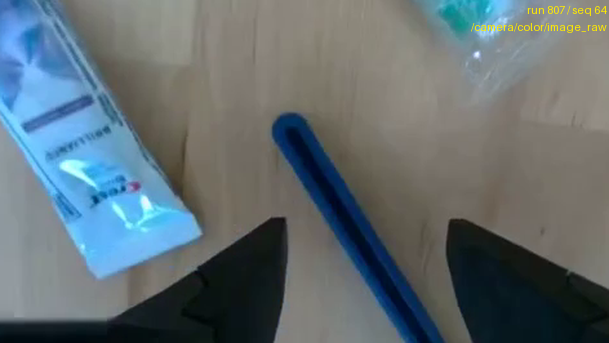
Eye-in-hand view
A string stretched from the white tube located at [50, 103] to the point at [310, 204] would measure 7.2 cm.
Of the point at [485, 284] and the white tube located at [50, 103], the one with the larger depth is the white tube located at [50, 103].
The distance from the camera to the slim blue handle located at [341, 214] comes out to 11.9 cm.
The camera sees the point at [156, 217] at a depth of 12.1 cm.
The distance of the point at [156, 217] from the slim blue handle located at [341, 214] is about 5.2 cm.
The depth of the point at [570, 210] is 11.7 cm.
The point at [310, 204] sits 12.3 cm from the camera.
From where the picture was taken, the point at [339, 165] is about 12.0 cm away.
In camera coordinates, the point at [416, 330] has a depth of 12.3 cm.
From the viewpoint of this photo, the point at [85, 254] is 12.5 cm away.
